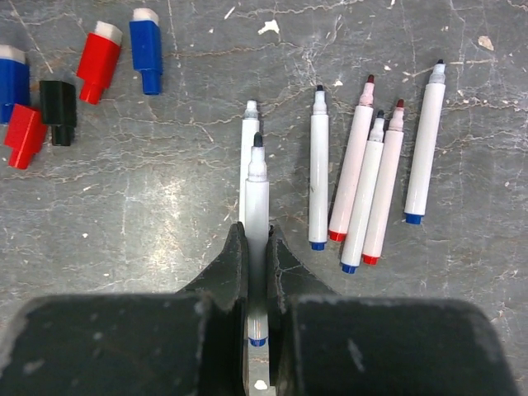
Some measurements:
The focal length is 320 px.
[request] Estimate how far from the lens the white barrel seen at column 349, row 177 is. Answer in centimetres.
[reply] 17
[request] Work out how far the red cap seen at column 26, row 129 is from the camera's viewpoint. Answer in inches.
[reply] 7
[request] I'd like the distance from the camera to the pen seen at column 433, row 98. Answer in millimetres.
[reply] 161
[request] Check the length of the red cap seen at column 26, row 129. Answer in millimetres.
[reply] 34
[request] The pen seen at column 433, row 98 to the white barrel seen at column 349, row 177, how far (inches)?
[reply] 2
